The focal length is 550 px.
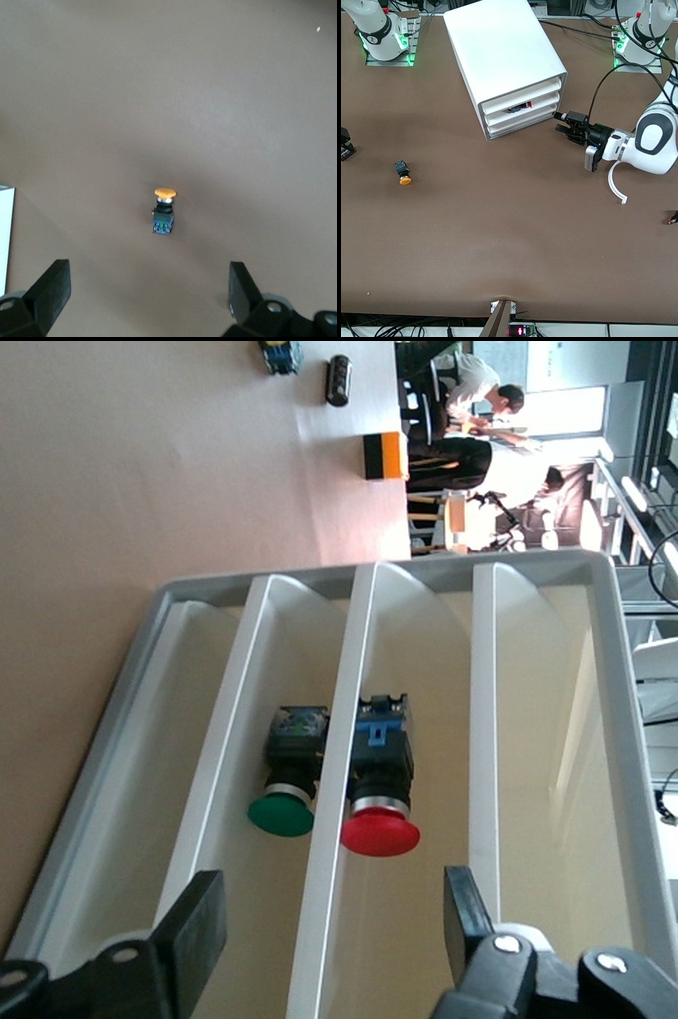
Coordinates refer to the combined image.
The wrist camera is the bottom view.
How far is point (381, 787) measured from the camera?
25.3 centimetres

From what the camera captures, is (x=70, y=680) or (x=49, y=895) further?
(x=70, y=680)

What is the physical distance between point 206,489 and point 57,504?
0.550ft

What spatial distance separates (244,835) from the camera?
312 mm

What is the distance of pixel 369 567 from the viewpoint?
309 millimetres

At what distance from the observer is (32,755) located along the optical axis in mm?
280

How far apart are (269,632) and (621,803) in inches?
8.44

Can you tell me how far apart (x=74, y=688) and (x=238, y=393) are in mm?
327

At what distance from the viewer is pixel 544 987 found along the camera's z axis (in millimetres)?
103

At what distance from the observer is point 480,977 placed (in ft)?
0.32

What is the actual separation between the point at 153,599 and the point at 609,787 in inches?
11.78

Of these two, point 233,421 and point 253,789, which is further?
point 233,421

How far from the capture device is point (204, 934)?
13.9 centimetres

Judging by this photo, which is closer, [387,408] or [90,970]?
[90,970]

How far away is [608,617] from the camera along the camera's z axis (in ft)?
0.92

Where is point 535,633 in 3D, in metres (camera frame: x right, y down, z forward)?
(0.121, -0.028, 0.328)

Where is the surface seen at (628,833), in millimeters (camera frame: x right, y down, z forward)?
(122, 65, 223)
